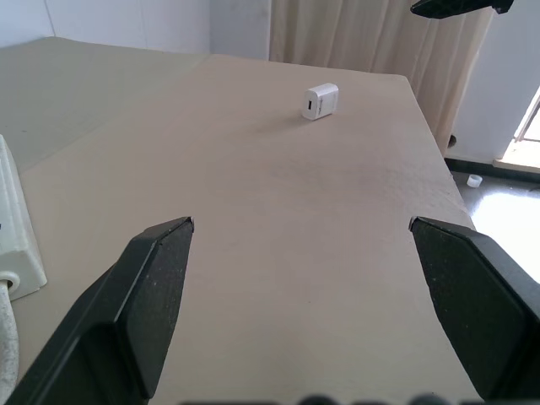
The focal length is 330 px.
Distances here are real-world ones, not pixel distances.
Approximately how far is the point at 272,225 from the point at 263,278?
0.173 feet

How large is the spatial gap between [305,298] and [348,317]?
0.026 metres

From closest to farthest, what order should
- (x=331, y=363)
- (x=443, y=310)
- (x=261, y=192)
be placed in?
(x=443, y=310) → (x=331, y=363) → (x=261, y=192)

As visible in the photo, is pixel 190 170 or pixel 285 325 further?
pixel 190 170

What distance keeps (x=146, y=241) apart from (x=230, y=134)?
31.4 centimetres

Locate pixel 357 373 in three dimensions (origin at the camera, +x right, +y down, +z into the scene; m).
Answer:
(0.042, 0.081, 0.158)

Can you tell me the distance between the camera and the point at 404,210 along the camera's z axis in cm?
26.9

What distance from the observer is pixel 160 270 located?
0.076 meters

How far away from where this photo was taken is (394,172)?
32.0 centimetres

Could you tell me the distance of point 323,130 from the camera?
0.400 metres

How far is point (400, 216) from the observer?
26.2cm

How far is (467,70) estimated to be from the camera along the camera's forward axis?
1.198 meters

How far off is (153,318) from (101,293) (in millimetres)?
13

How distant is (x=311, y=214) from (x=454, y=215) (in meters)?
0.115

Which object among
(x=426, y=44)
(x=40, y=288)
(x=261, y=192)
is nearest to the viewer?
(x=40, y=288)

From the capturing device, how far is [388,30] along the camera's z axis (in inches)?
46.21

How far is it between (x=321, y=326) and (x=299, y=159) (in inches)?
7.61

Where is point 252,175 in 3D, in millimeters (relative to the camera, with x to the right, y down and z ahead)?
(-16, -26, 306)

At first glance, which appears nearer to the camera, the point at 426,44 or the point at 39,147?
the point at 39,147

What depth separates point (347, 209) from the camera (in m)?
0.268

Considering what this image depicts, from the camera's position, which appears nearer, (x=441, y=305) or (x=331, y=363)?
(x=441, y=305)

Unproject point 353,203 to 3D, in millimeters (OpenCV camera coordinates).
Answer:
(69, 0, 276)

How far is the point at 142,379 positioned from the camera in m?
0.065
